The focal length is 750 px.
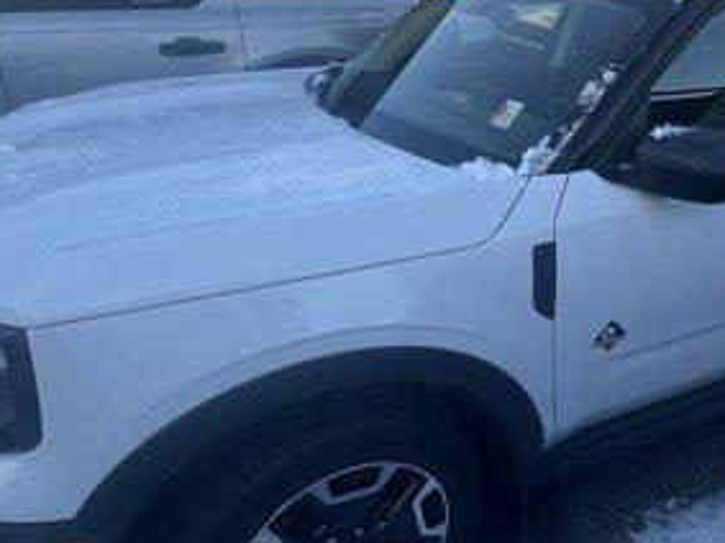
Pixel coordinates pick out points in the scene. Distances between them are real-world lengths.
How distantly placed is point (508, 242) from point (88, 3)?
357 cm

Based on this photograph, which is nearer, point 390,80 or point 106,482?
point 106,482

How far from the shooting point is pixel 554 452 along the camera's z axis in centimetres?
219

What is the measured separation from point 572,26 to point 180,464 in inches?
64.7

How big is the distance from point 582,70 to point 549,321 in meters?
0.74

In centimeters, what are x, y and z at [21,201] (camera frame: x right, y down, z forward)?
(-77, -17, 191)

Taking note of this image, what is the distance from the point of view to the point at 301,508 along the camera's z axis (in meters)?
2.01

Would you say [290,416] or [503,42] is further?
[503,42]

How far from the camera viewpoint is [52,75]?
14.4 feet

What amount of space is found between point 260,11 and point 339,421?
3.51m

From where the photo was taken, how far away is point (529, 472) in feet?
7.10

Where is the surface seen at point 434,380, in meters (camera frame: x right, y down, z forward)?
(0.19, 0.27, 1.88)

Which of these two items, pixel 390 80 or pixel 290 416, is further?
pixel 390 80

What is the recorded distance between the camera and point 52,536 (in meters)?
1.76

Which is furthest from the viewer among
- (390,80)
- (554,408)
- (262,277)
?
(390,80)

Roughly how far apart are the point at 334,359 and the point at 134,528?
59 cm

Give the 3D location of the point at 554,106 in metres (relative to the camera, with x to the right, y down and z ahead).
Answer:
(0.55, -0.47, 2.05)

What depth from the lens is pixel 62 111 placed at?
8.98 ft

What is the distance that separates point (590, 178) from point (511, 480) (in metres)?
0.92

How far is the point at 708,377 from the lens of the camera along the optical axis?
2.37 metres

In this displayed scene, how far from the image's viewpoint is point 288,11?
4796 mm

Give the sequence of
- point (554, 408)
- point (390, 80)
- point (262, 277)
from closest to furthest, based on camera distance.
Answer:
point (262, 277)
point (554, 408)
point (390, 80)

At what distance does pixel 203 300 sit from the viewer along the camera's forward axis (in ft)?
5.40
